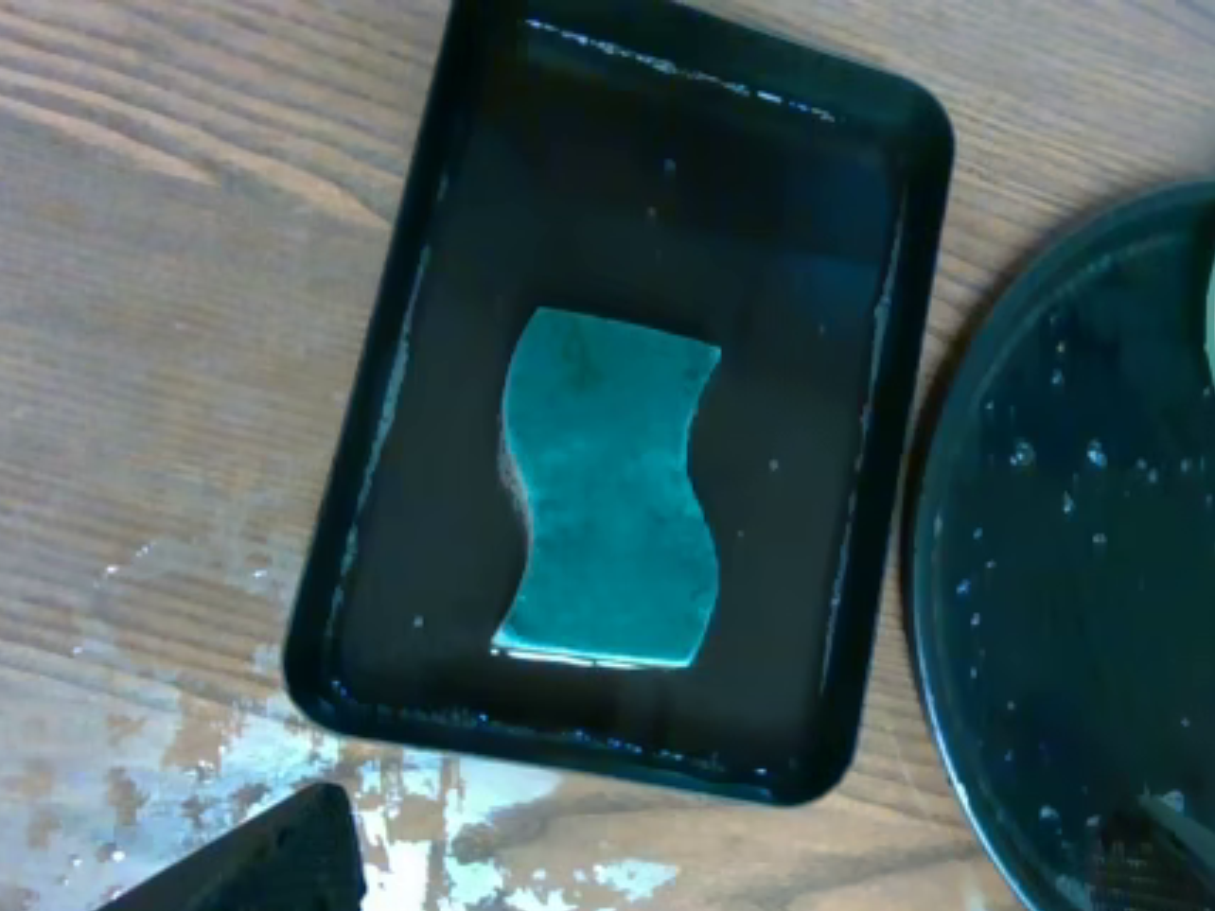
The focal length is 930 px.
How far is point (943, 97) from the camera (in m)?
0.393
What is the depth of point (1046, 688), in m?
0.368
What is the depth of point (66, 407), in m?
0.305
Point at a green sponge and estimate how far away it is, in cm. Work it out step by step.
Position in the image: (608, 486)
Edges: (604, 664), (616, 321)
Apparent span = sqrt((616 - 604)^2 + (664 - 321)^2) = 343 px
True span: about 11.6 cm
Depth = focal length * true span / apparent span = 930 * 11.6 / 343 = 31.5 cm
